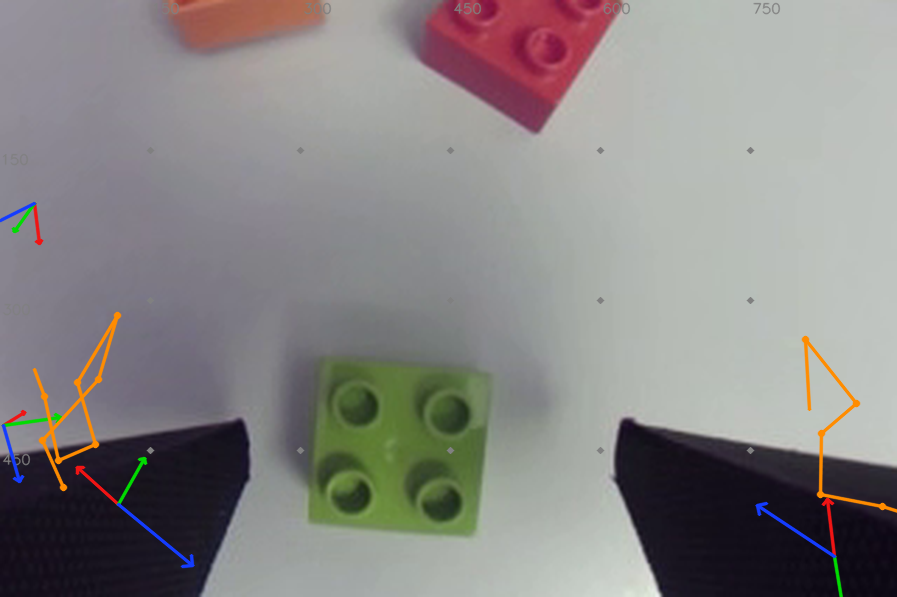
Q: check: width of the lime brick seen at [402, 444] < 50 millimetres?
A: yes
